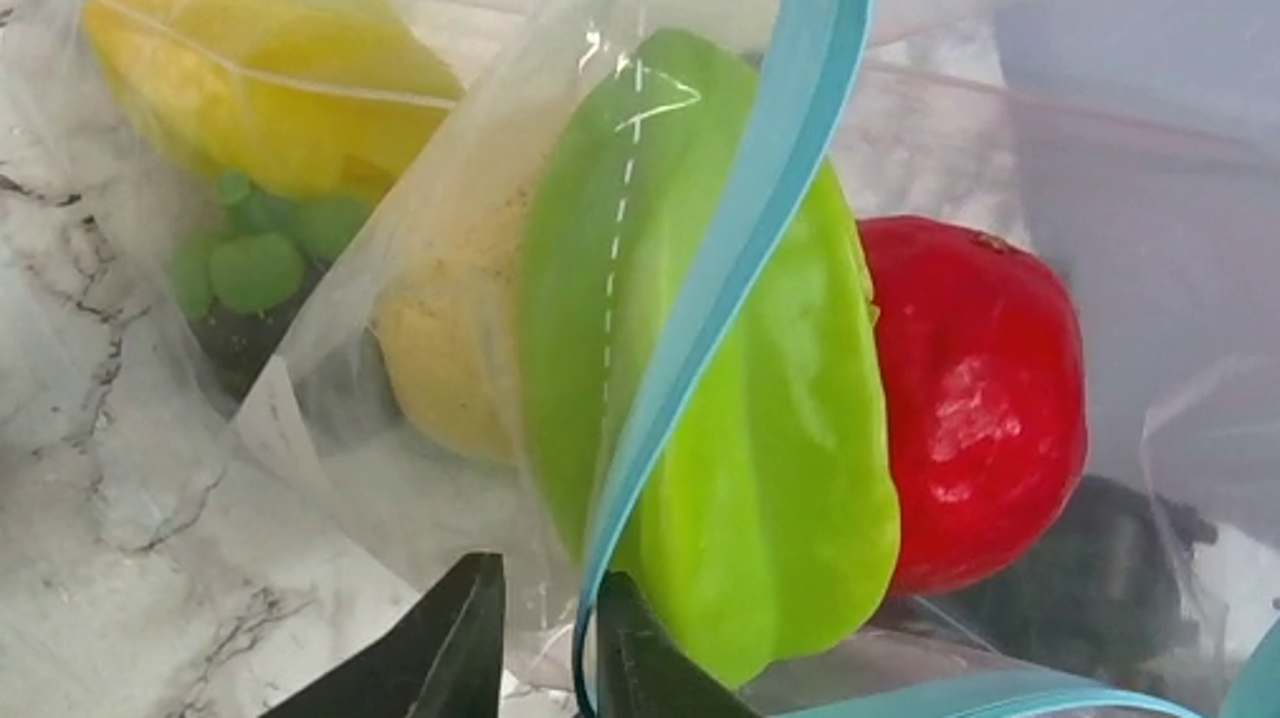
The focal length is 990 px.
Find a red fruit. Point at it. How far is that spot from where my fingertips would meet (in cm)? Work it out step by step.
Where the fingertips would meet: pixel (540, 595), depth ≈ 14.9 cm
Red fruit: pixel (977, 337), depth ≈ 16.1 cm
Ahead = object depth - fingertip depth = 16.1 - 14.9 = 1.2 cm
Right of the fingertips ≈ 7.1 cm
Down from the fingertips ≈ -4.0 cm
Total distance = √(ahead² + right² + down²) = √(1.2² + 7.1² + (-4.0)²) = 8.2 cm
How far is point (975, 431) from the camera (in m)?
0.160
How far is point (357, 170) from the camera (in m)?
0.209
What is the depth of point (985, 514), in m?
0.165
